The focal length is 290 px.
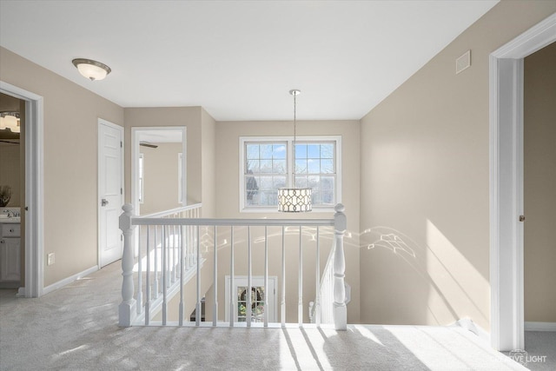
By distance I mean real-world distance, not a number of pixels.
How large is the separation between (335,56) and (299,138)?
294 centimetres

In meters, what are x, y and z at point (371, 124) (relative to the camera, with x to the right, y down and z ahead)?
(1.61, -1.05, 5.07)

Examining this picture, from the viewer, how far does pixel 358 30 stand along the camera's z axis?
95.9 inches

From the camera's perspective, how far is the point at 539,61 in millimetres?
2314

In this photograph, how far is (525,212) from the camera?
7.57 feet

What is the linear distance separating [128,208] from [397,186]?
3197 millimetres

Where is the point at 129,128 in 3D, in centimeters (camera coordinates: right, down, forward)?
(-244, -94, 484)

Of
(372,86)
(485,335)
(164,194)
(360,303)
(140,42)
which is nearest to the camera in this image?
(485,335)

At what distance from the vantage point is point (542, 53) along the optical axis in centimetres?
232

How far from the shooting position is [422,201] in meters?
3.15

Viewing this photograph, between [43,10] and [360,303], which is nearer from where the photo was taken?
[43,10]

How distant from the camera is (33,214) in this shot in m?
3.08

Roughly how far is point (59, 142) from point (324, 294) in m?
3.61

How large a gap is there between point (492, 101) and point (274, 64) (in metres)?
1.97

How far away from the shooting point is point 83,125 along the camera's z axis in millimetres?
3861

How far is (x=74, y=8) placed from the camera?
6.98 ft

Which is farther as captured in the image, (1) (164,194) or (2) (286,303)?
(1) (164,194)

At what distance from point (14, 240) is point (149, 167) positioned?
5602mm

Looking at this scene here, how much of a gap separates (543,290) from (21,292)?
482cm

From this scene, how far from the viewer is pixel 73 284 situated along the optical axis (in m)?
3.48

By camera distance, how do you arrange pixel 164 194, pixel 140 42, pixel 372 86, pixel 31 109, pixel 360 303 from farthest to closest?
pixel 164 194
pixel 360 303
pixel 372 86
pixel 31 109
pixel 140 42

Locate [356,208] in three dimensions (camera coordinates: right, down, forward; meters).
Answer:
(1.55, 0.45, 5.80)
